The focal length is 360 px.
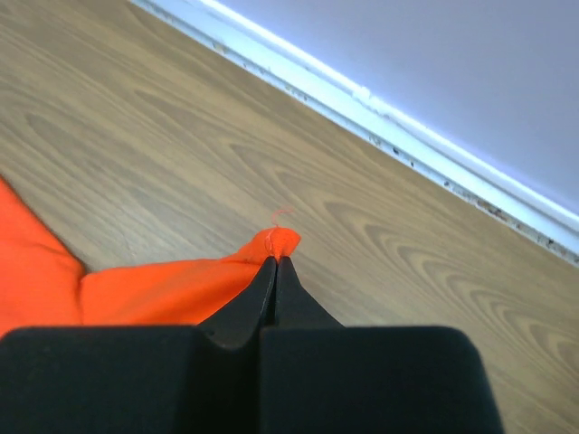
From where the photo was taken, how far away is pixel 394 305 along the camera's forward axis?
260mm

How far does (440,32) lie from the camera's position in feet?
0.736

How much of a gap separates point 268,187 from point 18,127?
21.5 cm

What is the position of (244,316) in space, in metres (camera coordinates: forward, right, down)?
(0.086, -0.011, 0.023)

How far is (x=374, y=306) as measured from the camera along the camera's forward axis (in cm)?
25.9

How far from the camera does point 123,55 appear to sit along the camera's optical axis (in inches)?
12.34

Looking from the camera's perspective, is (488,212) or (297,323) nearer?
(297,323)

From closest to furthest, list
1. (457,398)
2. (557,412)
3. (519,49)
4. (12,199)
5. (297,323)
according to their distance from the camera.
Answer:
1. (457,398)
2. (297,323)
3. (519,49)
4. (557,412)
5. (12,199)

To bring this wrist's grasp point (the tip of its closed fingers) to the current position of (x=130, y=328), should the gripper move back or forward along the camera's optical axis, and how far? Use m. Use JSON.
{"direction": "back", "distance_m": 0.114}

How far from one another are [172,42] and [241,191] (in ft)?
0.515

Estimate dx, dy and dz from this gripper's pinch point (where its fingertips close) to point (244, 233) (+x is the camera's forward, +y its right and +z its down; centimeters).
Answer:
(12.3, -3.0, -0.9)

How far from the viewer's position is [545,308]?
10.25 inches

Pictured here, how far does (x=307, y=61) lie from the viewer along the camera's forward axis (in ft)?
1.034

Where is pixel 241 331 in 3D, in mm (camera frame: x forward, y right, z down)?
(75, -11, 24)

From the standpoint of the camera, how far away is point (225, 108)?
0.987 ft

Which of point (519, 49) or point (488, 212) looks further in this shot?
point (488, 212)

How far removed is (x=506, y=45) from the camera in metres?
0.206

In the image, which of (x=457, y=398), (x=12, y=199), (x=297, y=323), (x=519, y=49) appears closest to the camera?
(x=457, y=398)

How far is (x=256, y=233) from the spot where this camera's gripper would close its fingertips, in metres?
0.125

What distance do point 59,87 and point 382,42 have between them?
10.63 inches

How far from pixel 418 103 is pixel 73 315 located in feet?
1.001

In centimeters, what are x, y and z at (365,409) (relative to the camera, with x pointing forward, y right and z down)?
(3.0, 0.6, 1.6)

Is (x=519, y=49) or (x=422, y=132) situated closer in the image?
(x=519, y=49)

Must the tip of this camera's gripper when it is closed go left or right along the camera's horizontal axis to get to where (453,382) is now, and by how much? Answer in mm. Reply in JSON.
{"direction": "right", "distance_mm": 19}

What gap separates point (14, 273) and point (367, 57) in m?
0.312

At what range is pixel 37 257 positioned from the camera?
0.858 ft

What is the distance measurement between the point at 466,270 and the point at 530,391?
0.091 metres
